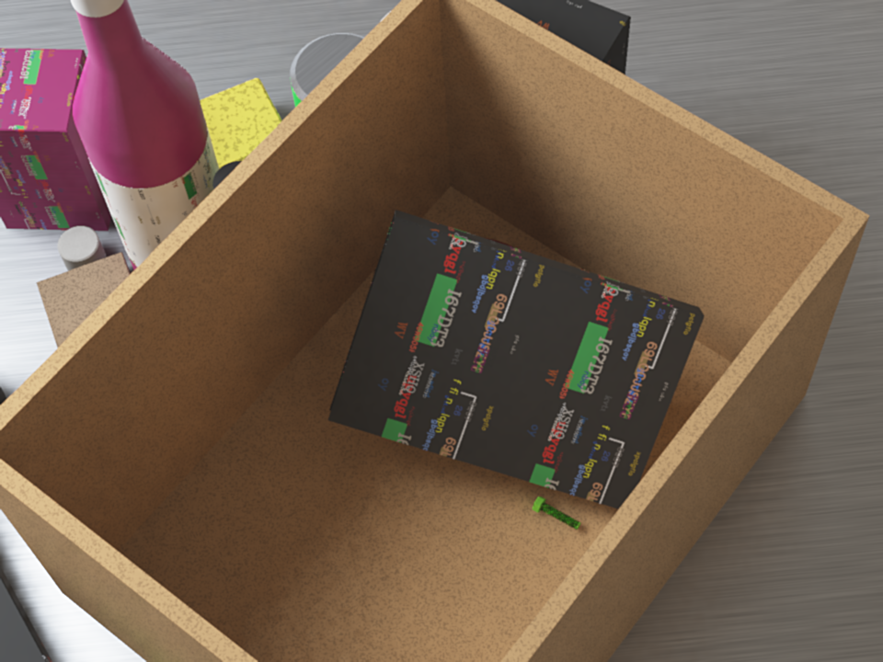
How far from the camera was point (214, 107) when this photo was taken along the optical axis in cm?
115.6

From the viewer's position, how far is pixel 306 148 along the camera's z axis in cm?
94.2

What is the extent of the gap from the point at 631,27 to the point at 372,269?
0.29 meters

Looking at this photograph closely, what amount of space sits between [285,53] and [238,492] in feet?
1.19

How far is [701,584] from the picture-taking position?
1008 millimetres

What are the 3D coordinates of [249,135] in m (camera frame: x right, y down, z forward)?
(-0.136, -0.139, 1.142)

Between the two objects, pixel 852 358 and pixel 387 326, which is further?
pixel 852 358

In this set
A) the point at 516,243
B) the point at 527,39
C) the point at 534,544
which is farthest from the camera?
the point at 516,243

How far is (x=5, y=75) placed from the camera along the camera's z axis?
1.07m

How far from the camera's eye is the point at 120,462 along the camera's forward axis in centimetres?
96.7

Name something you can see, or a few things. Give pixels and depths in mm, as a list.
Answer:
- box (45,144): 1059 mm
- book (513,361): 986 mm

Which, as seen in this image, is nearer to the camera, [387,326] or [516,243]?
[387,326]

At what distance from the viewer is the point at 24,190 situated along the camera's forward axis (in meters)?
1.11

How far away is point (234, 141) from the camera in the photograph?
1.14m

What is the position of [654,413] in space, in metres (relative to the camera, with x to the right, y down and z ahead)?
(0.132, 0.051, 0.997)

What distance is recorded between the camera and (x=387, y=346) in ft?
3.22

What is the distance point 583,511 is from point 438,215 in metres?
0.25

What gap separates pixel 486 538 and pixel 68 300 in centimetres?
33.1
